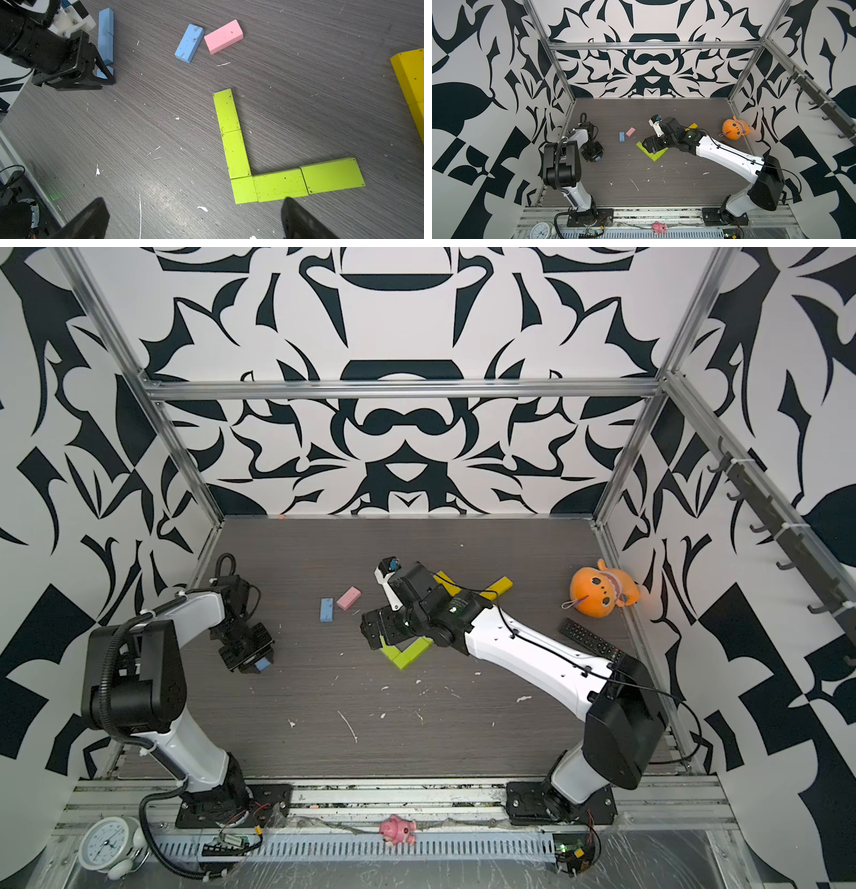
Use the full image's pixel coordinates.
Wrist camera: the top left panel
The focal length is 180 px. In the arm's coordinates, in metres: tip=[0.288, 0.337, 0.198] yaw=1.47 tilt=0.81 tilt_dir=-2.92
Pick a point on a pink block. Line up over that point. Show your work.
Pink block: pixel (223, 36)
Spot straight below the gripper: (237, 179)
Offset right in the image ~ -0.009 m
Offset up in the image ~ 0.207 m
Image right, in the arm's axes = (cos(yaw), sin(yaw)) = (cos(1.47), sin(1.47)) = (0.101, 0.995)
Image up, in the arm's axes = (-sin(yaw), cos(yaw)) = (-0.995, 0.101)
Move = offset right * image right + offset up * image up = -0.009 * (0.101, 0.995) + 0.207 * (-0.995, 0.101) = (-0.207, 0.012) m
Goal = tip + move = (0.288, 0.337) + (-0.207, 0.012) = (0.081, 0.349) m
Distance to move = sqrt((-0.207)**2 + 0.012**2) = 0.207 m
Lined up to begin with (within 0.02 m)? 0.207 >= 0.02, so no
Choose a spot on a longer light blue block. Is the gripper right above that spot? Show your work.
Longer light blue block: pixel (105, 36)
Spot straight below the gripper: (237, 179)
Offset right in the image ~ -0.262 m
Offset up in the image ~ 0.259 m
Image right, in the arm's axes = (cos(yaw), sin(yaw)) = (cos(1.47), sin(1.47)) = (0.101, 0.995)
Image up, in the arm's axes = (-sin(yaw), cos(yaw)) = (-0.995, 0.101)
Move = offset right * image right + offset up * image up = -0.262 * (0.101, 0.995) + 0.259 * (-0.995, 0.101) = (-0.284, -0.235) m
Goal = tip + move = (0.288, 0.337) + (-0.284, -0.235) = (0.004, 0.102) m
Distance to move = sqrt((-0.284)**2 + (-0.235)**2) = 0.369 m
Lined up (within 0.02 m)? 0.369 >= 0.02, so no
